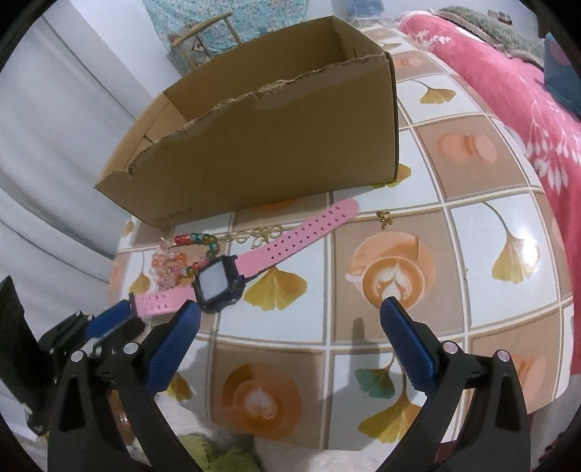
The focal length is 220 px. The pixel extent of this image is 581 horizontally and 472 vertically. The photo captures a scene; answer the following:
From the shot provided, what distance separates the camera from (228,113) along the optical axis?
4.82 inches

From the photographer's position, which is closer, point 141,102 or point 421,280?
point 421,280

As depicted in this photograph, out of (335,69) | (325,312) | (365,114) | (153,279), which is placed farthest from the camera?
(153,279)

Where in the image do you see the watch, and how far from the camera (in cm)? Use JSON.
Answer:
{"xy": [218, 283], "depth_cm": 16.5}

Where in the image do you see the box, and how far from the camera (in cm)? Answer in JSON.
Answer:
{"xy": [276, 145], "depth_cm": 15.1}

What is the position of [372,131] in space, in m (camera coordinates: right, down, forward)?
(0.059, -0.076, 0.135)

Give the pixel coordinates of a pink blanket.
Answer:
(508, 91)

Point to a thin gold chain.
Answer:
[254, 234]

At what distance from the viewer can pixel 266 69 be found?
0.863 ft

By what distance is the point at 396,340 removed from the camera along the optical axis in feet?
0.28

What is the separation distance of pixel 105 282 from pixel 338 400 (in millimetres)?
1407

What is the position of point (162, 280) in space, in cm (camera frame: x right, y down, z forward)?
(-14.7, 4.7, 22.8)

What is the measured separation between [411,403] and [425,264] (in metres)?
0.10

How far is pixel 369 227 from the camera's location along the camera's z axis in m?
0.17

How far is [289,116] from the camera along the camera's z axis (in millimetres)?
127

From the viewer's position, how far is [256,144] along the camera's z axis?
15.0 centimetres

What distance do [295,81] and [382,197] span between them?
11.6 centimetres

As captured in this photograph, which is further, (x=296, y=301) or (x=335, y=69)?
(x=296, y=301)

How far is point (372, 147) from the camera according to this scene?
0.15 m

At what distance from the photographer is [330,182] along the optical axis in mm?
186

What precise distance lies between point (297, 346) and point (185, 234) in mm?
173
